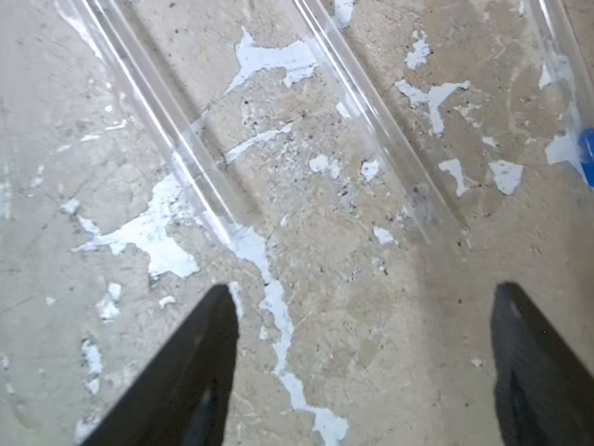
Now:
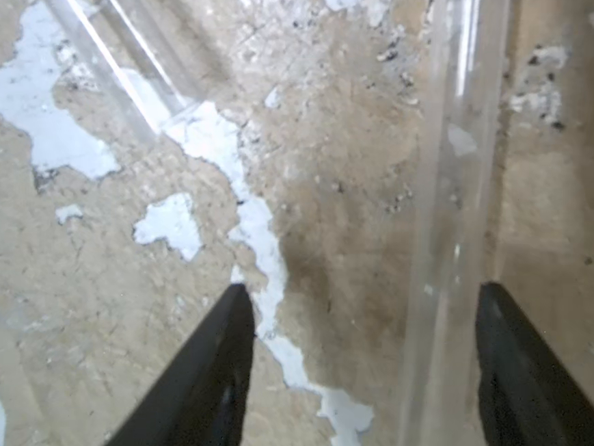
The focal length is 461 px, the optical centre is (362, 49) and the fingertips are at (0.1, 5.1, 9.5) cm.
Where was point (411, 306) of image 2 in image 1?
[365, 342]
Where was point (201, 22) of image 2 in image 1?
[248, 183]
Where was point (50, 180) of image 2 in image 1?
[158, 281]
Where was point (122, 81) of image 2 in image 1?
[206, 216]
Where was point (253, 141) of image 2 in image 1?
[274, 247]
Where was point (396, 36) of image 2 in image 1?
[346, 182]
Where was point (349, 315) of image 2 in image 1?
[329, 352]
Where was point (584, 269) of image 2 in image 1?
[458, 307]
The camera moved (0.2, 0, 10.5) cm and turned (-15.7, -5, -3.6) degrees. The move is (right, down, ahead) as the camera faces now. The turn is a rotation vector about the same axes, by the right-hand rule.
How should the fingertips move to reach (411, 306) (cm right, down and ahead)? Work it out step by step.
Same point in image 1: (365, 342)
Lens distortion: small, but non-square pixels can throw off triangulation
Depth ≈ 11.2 cm
Right of the camera ≈ 1.2 cm
Down from the camera ≈ 5.8 cm
Offset = (right, down, depth) − fingertips = (1.2, 5.8, 11.2) − (0.1, 5.1, 9.5) = (1.1, 0.7, 1.7) cm
Is that point where the fingertips would close? maybe
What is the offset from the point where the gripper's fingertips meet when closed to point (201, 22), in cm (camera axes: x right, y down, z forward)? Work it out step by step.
Same point in image 1: (248, 183)
Lens distortion: small
Corrected for the turn = (248, 183) rotated by (15.7, 5, 3.6) degrees = (290, 46)
Parallax in x = 290 − 201 = 89 px
Pixels from centre = 290 − 362 = -72 px
Depth = (focal length × move right − pixels from centre × move ahead) ÷ parallax = (461 × 0.2 − (-72) × 10.5) ÷ 89 = (92.2 − (-756)) ÷ 89 = 848.2 ÷ 89 = 9.5 cm
Right of the camera = (x − centre x) × depth ÷ focal length = (201 − 362) × 9.5 ÷ 461 = -3.3 cm
Down from the camera = (y − centre y) × depth ÷ focal length = (22 − 49) × 9.5 ÷ 461 = -0.6 cm
Offset = (right, down, depth) − fingertips = (-3.3, -0.6, 9.5) − (0.1, 5.1, 9.5) = (-3.4, -5.7, 0.0) cm
Is that point where the fingertips would close? no
